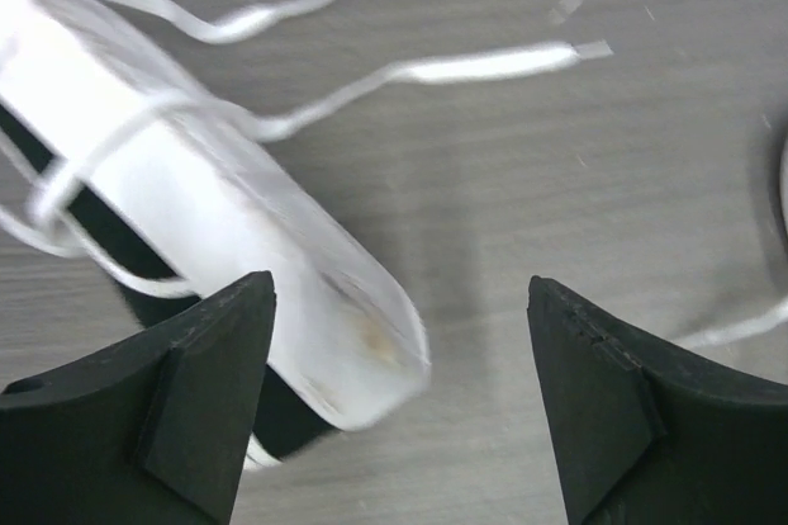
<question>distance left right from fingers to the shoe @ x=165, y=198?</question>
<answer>left by 3 inches</answer>
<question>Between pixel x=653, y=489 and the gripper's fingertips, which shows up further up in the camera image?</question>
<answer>the gripper's fingertips</answer>
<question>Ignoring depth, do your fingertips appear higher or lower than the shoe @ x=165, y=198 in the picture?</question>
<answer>lower</answer>
